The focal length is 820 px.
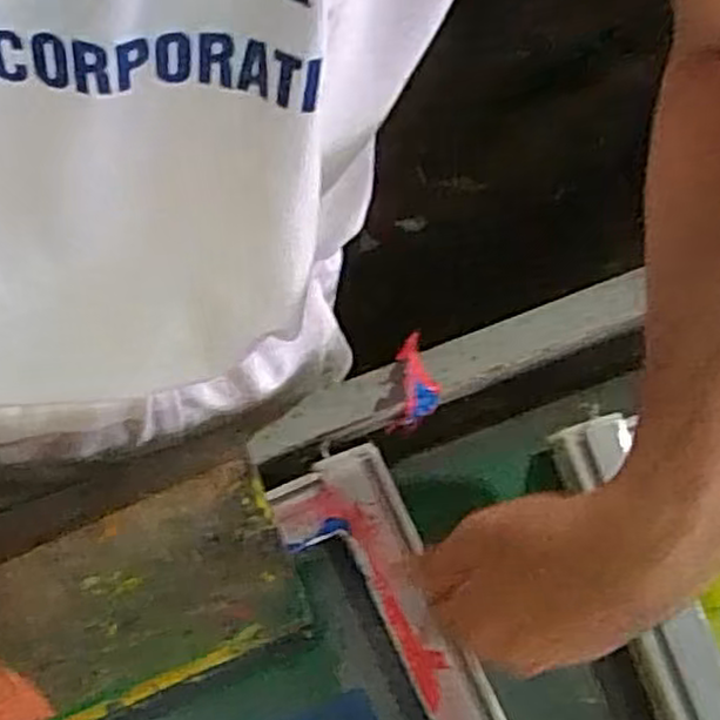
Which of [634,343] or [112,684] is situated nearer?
[112,684]

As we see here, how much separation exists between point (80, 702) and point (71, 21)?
0.345 metres

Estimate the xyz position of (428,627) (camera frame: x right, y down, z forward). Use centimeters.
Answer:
(3.9, 15.7, 46.5)

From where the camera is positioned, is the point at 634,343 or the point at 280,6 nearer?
the point at 280,6

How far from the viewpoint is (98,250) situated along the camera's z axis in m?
0.322

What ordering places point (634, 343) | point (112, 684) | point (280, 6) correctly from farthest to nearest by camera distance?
1. point (634, 343)
2. point (112, 684)
3. point (280, 6)

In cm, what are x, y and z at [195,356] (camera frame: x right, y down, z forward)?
(-7.7, 0.0, 37.7)

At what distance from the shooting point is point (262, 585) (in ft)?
1.470

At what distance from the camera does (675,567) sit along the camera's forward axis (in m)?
0.323

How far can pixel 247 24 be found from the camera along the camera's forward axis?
9.74 inches

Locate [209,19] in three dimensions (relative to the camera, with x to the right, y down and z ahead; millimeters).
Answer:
(-44, -94, 246)

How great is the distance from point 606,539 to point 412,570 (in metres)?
0.167

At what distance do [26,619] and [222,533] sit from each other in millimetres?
116

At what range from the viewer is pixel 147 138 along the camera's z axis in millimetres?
278

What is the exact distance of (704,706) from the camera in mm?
477

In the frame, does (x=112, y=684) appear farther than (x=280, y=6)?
Yes

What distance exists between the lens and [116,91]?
25.8 cm

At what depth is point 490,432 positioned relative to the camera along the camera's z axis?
560 millimetres

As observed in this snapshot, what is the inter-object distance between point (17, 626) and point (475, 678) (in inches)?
10.30

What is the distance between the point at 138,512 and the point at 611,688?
1.002ft

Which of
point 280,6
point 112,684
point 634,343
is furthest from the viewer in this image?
point 634,343

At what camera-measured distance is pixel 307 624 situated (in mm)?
462

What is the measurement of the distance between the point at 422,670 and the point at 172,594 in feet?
0.497
